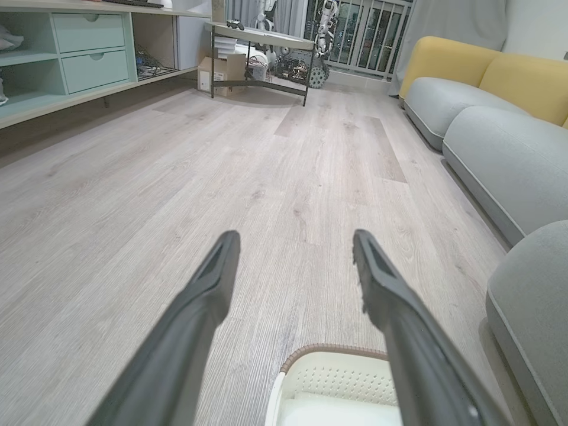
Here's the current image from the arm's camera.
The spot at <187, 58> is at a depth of 1988 millimetres.
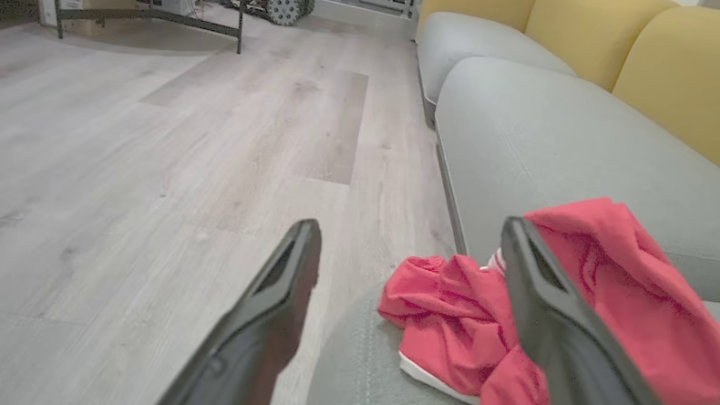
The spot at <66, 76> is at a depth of 1652 millimetres.
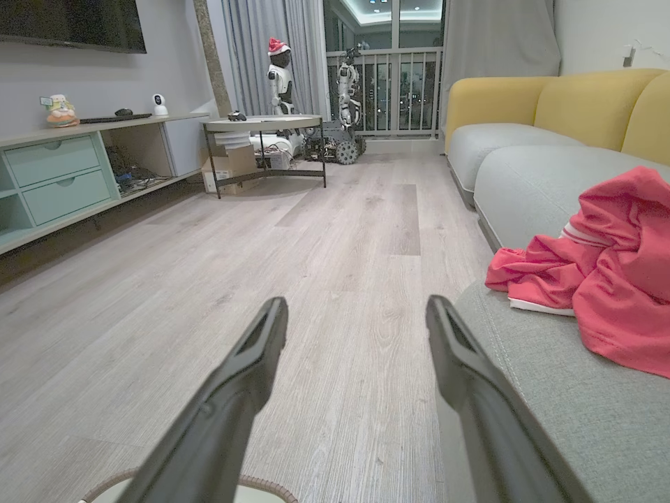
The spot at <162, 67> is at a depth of 2615 millimetres.
